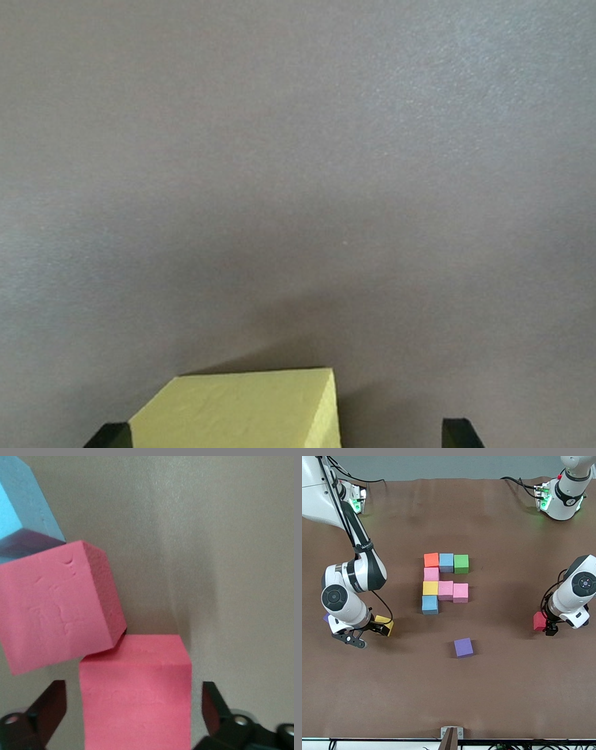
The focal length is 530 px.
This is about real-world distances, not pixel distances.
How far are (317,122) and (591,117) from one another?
98mm

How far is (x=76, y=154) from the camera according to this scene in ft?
0.639

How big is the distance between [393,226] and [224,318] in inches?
2.83

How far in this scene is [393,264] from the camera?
192mm

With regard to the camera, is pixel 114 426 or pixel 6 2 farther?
pixel 6 2

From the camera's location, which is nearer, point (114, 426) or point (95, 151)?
point (114, 426)

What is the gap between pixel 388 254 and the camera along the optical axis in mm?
192

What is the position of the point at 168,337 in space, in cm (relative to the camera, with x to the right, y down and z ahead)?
(-4.9, 4.3, 20.0)

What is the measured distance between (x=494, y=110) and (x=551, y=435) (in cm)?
12.6

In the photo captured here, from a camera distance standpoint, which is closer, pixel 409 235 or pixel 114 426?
pixel 114 426

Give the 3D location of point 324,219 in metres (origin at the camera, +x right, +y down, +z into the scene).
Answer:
(0.010, -0.002, 0.192)

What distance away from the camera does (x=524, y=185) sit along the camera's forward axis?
187mm

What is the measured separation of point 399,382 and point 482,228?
0.216 ft

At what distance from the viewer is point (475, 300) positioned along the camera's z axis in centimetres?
19.2

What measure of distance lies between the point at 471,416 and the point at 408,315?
0.047 metres

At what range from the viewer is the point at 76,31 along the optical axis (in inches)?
7.51

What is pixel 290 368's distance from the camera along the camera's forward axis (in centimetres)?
19.8

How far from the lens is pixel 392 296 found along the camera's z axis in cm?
19.4

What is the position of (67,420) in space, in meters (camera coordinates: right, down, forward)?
(-0.090, 0.076, 0.206)

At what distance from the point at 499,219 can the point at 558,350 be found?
5.5 centimetres

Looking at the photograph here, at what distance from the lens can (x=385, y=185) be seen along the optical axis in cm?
19.0
